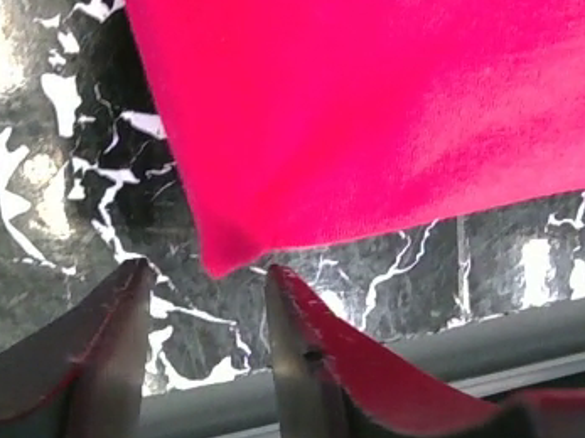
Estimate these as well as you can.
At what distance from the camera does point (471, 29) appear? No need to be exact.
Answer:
Roughly 14 cm
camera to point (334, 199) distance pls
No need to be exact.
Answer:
Roughly 15 cm
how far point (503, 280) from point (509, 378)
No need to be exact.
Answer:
Roughly 5 cm
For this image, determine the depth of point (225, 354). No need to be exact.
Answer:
Roughly 18 cm
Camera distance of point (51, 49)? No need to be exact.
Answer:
Roughly 13 cm
